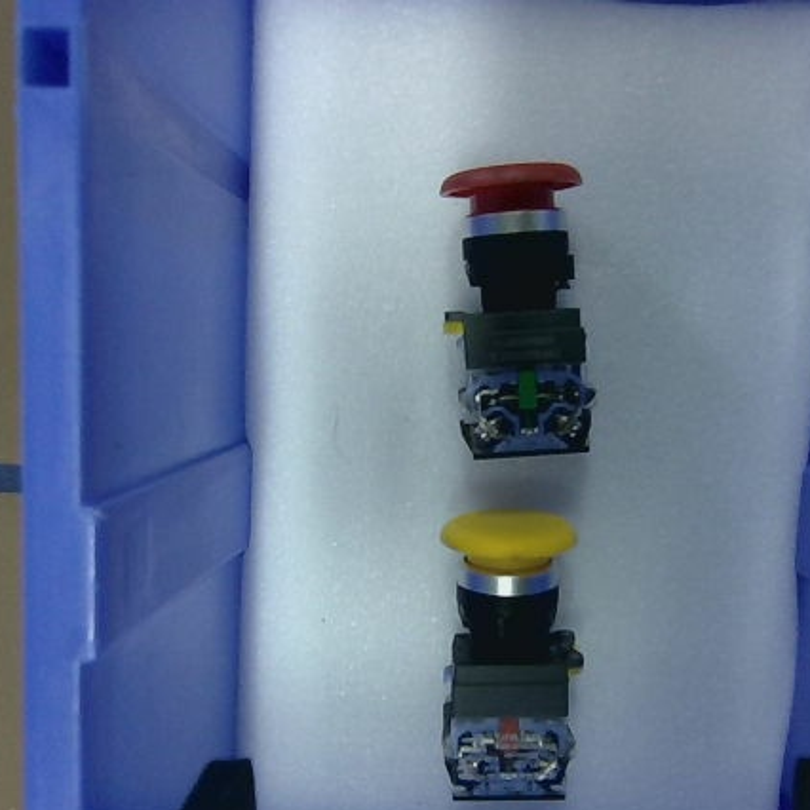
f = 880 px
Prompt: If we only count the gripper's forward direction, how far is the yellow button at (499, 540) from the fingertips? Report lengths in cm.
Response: about 8.5 cm

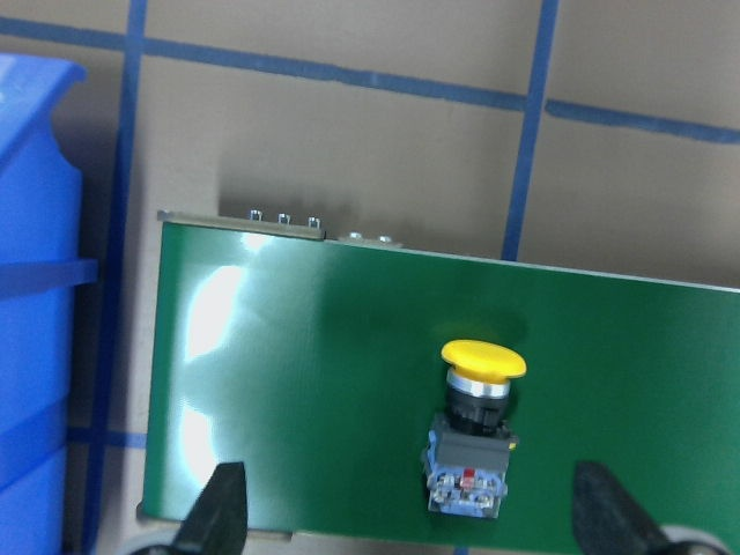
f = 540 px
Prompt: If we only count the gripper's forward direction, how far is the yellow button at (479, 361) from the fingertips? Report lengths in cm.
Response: about 9.8 cm

